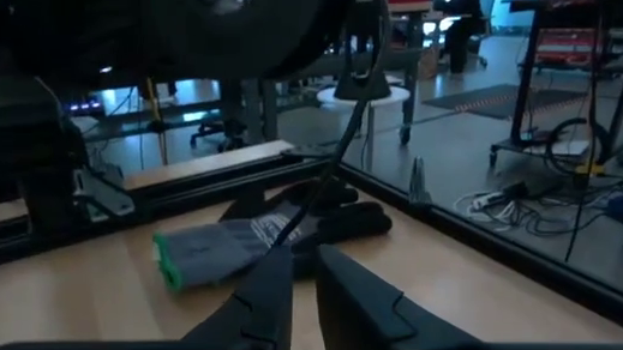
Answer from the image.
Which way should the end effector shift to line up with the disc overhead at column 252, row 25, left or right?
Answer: The disc overhead at column 252, row 25? left.
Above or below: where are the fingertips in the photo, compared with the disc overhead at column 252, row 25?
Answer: In the photo, the fingertips are below the disc overhead at column 252, row 25.
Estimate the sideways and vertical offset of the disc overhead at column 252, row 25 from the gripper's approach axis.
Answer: It's 0.015 m left and 0.063 m up in the gripper's frame.
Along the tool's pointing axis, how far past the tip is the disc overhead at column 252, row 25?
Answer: 0.044 m.
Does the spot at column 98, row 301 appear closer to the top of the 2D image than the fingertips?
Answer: No.
